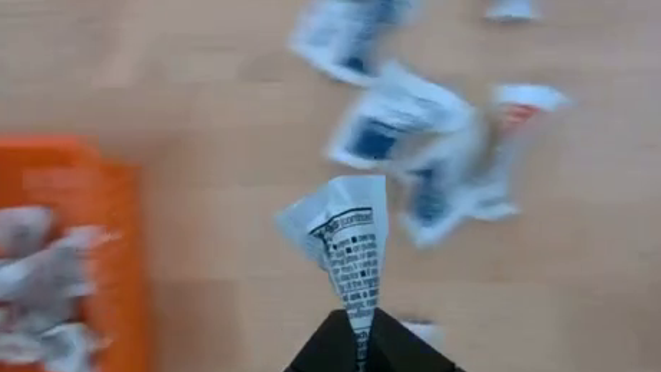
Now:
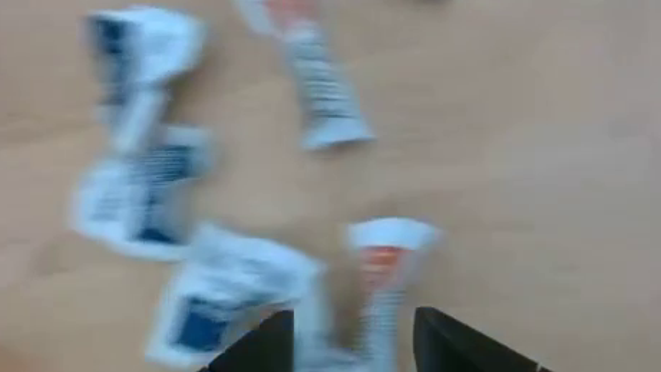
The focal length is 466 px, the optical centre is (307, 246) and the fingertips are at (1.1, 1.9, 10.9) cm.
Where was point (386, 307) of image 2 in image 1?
[512, 148]
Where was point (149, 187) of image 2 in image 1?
[365, 25]
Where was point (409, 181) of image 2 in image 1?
[557, 57]
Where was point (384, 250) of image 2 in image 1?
[522, 107]
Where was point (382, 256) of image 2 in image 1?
[519, 111]
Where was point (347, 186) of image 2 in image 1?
[508, 52]
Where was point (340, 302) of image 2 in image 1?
[480, 139]
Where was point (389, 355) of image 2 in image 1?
[505, 182]
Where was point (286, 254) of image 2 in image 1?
[449, 98]
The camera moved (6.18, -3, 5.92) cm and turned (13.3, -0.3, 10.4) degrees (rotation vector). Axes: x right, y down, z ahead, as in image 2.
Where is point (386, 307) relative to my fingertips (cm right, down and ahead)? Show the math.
In image 1: (512, 148)
Lens distortion: small
Without the rotation = (512, 148) rotated by (-13.3, 0.3, -10.4) degrees = (498, 222)
Shift in x = 498 - 386 = 112 px
Pixels from centre = 498 - 307 = 191 px
Depth = (focal length * move right - pixels from centre * move ahead) / shift = (466 * 6.18 - 191 * 5.92) / 112 = (2879.88 - 1130.72) / 112 = 1749.16 / 112 = 15.6 cm
Right of the camera = (x - centre x) * depth / focal length = (386 - 307) * 15.6 / 466 = 2.6 cm
Down from the camera = (y - centre y) * depth / focal length = (307 - 246) * 15.6 / 466 = 2.0 cm
From the fingertips = (right, down, depth) - fingertips = (2.6, 2.0, 15.6) - (1.1, 1.9, 10.9) = (1.5, 0.1, 4.7) cm
Between the fingers? no
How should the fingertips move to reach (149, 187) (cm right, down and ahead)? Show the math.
In image 1: (365, 25)
Lens distortion: small
Without the rotation = (365, 25) rotated by (-13.3, 0.3, -10.4) degrees = (334, 139)
Shift in x = 334 - 149 = 185 px
Pixels from centre = 334 - 307 = 27 px
Depth = (focal length * move right - pixels from centre * move ahead) / shift = (466 * 6.18 - 27 * 5.92) / 185 = (2879.88 - 159.84) / 185 = 2720.04 / 185 = 14.7 cm
Right of the camera = (x - centre x) * depth / focal length = (149 - 307) * 14.7 / 466 = -5.0 cm
Down from the camera = (y - centre y) * depth / focal length = (187 - 246) * 14.7 / 466 = -1.9 cm
From the fingertips = (right, down, depth) - fingertips = (-5.0, -1.9, 14.7) - (1.1, 1.9, 10.9) = (-6.1, -3.8, 3.8) cm
Between the fingers? no
